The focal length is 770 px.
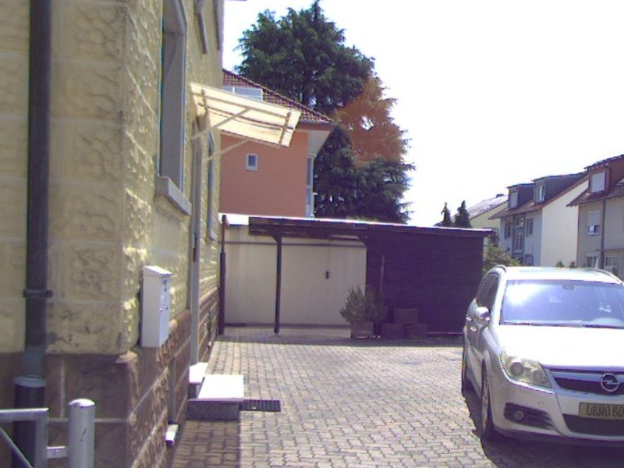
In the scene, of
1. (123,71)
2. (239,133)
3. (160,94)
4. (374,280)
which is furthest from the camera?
(374,280)

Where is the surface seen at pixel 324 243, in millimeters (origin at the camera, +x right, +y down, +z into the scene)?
(355, 250, 19017)

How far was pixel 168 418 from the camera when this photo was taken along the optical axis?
5.55 metres

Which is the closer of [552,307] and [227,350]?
[552,307]

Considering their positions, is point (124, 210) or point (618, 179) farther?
point (618, 179)

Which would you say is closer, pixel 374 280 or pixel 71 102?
pixel 71 102

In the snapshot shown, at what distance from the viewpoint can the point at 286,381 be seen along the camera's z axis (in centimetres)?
903

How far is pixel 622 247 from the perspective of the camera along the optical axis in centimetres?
4485

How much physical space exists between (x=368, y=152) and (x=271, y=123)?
44.4 metres

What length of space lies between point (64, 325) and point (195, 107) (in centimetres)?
487

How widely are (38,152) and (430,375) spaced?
7.27 metres

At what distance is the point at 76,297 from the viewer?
3.27 meters

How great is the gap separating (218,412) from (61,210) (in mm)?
3981

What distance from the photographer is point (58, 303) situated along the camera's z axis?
3272 millimetres

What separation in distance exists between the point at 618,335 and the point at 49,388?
430 cm

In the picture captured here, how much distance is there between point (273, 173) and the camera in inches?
1233

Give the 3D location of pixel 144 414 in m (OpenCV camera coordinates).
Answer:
(-0.91, 0.96, 4.27)

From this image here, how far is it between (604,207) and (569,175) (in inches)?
496

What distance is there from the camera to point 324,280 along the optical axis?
747 inches

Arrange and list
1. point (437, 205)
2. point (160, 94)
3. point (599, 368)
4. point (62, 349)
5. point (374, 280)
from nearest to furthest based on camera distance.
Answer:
1. point (62, 349)
2. point (599, 368)
3. point (160, 94)
4. point (374, 280)
5. point (437, 205)

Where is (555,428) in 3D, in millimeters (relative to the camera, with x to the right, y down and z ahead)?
(1841, 1408, 5553)

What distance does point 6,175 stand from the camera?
10.7 ft

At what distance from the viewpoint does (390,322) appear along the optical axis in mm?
15651
